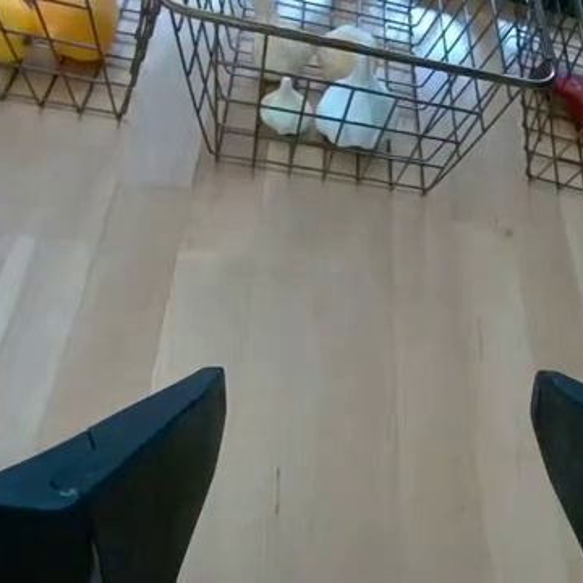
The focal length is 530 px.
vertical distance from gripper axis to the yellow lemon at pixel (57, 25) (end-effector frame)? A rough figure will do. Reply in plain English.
0.11 metres up.
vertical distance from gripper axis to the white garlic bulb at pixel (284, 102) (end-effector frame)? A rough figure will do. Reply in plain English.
0.06 metres up.
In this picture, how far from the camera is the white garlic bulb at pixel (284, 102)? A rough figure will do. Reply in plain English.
Roughly 0.37 metres.
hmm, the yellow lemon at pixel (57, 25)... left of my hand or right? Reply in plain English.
Left, judging by the image.
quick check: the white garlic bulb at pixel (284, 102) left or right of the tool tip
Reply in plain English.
Left, I think.
